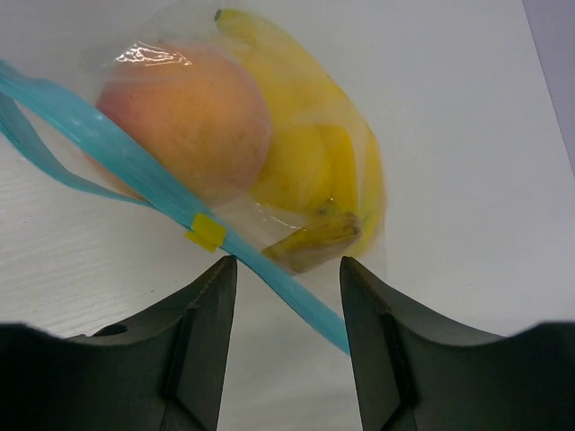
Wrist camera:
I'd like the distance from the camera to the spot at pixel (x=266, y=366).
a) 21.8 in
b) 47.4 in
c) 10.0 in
c
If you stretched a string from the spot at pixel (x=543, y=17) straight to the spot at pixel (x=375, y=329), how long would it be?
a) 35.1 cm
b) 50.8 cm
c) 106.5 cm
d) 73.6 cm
b
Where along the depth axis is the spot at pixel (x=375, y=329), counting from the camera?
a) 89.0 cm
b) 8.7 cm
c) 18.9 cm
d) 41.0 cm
b
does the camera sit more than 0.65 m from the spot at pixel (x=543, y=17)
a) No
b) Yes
a
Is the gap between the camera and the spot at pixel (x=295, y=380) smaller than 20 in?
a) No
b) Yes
b
